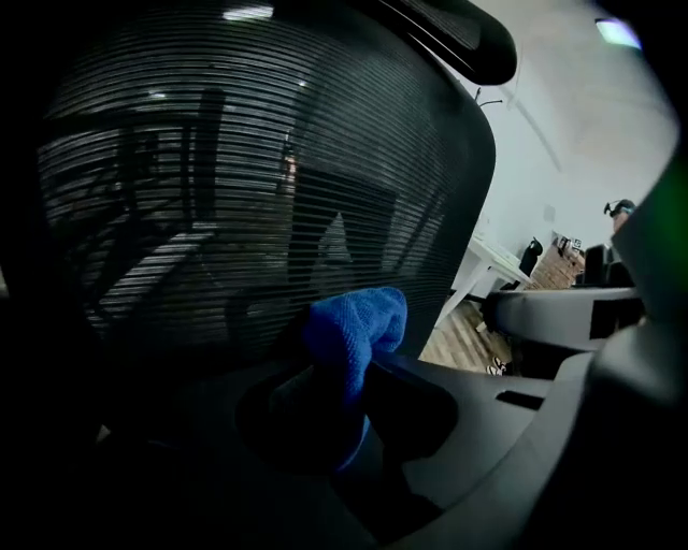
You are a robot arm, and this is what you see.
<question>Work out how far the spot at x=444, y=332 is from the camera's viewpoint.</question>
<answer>1.24 metres</answer>
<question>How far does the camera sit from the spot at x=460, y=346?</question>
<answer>1.16 metres</answer>
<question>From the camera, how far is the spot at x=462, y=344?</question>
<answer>1.19 metres</answer>
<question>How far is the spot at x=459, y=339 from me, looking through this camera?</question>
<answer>1.22 metres</answer>
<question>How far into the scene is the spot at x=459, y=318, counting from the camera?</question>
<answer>1.47 metres</answer>
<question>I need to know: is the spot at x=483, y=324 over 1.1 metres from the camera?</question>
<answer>yes</answer>
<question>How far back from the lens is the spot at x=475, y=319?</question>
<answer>1.56 metres</answer>
